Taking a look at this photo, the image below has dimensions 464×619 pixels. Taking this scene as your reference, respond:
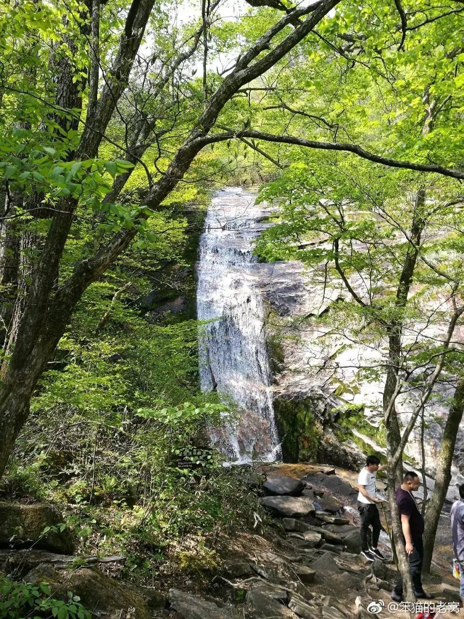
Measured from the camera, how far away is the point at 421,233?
6660mm

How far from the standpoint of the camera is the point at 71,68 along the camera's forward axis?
4.10 metres

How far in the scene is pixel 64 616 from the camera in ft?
7.19

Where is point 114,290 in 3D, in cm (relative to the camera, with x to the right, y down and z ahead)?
(-324, -53, 1064)

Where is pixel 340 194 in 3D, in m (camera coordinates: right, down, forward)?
(1.69, -1.80, 6.05)

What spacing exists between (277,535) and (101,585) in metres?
4.30

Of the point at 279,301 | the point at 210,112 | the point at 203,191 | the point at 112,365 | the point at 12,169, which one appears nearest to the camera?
the point at 12,169

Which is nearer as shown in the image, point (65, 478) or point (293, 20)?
point (293, 20)

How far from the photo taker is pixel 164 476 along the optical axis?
450cm

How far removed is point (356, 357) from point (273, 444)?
3721mm

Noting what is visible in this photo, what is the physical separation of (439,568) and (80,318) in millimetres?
8391

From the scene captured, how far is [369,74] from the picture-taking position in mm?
5617

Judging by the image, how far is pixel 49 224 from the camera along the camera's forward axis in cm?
311

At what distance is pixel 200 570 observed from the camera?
421 centimetres

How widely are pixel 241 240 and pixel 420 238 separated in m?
10.6

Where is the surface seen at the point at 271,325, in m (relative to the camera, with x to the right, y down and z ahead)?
(0.94, 0.39, 9.21)

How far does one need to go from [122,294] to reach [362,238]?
6224mm

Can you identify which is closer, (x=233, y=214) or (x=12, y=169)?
(x=12, y=169)

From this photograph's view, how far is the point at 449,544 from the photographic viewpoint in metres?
7.87

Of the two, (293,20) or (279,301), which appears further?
(279,301)

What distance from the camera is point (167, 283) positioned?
28.5 feet

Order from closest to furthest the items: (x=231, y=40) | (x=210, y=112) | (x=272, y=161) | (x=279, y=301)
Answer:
(x=210, y=112) → (x=272, y=161) → (x=231, y=40) → (x=279, y=301)

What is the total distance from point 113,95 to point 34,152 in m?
1.54
